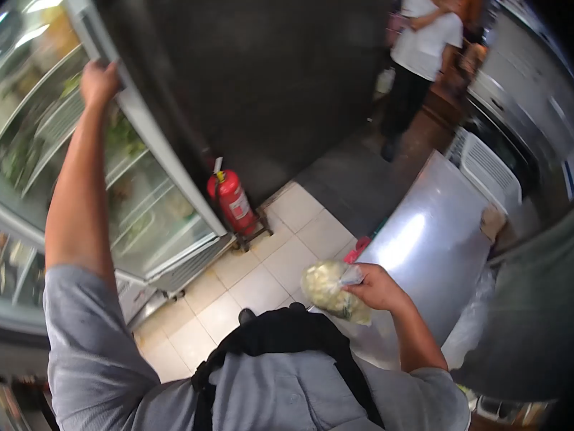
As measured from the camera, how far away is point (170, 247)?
3.283ft

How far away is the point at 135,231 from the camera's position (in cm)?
79.2

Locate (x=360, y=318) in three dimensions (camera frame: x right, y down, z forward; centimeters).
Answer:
(17.8, 24.1, 46.4)

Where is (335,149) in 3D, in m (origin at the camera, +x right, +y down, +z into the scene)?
(0.409, -0.554, 1.763)

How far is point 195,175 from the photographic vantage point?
1.175 metres

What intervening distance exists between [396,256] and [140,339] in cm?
175.2

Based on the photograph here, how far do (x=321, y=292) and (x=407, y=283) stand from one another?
0.376 m

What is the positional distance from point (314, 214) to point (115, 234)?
48.05 inches

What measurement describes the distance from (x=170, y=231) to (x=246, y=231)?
51.4cm

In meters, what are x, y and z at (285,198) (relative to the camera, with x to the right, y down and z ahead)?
(-0.014, -0.128, 1.621)

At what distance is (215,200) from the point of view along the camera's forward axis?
3.111ft

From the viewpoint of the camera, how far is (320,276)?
0.430m

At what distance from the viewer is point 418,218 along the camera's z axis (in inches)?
25.26

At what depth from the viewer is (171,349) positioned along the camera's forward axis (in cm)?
117.8

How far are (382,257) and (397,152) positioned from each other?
1553 millimetres

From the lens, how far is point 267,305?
4.151ft

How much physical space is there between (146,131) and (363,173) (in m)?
1.639

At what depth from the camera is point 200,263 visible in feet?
3.801
